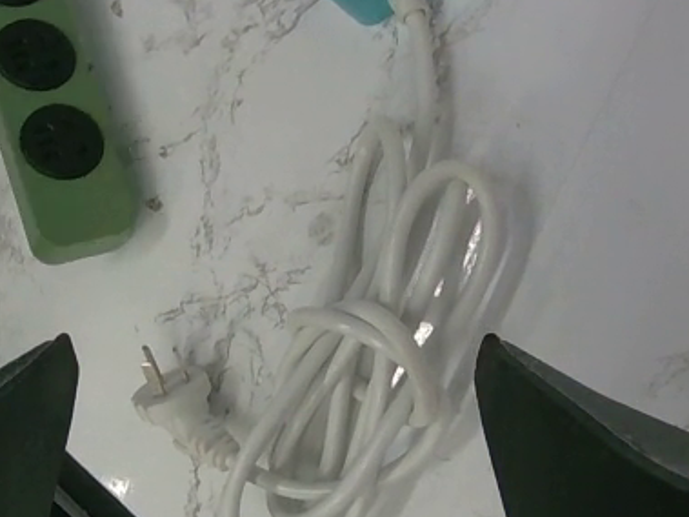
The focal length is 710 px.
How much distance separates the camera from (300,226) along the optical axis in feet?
0.987

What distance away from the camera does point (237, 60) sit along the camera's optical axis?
0.318 meters

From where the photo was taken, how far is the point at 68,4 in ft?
1.084

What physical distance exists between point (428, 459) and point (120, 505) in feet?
0.546

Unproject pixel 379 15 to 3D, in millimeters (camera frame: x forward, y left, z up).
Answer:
(281, -13, 95)

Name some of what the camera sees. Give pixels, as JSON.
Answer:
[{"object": "white cord plug", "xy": [173, 399]}]

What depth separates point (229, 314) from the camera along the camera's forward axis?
1.035 feet

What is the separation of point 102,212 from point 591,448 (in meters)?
0.263

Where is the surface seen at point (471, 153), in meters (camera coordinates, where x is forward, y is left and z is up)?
(0.269, -0.047, 0.039)

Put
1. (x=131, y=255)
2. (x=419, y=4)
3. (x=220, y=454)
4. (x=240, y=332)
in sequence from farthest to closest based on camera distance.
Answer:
(x=131, y=255) → (x=240, y=332) → (x=220, y=454) → (x=419, y=4)

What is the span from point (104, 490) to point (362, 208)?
0.198m

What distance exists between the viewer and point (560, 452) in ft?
0.352

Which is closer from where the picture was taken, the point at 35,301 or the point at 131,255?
the point at 131,255

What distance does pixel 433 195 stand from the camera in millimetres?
260

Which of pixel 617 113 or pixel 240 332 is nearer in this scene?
pixel 617 113

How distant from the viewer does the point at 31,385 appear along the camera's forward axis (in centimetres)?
12.0

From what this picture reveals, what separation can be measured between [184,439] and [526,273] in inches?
6.07

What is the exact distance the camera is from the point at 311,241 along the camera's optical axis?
29.8 cm
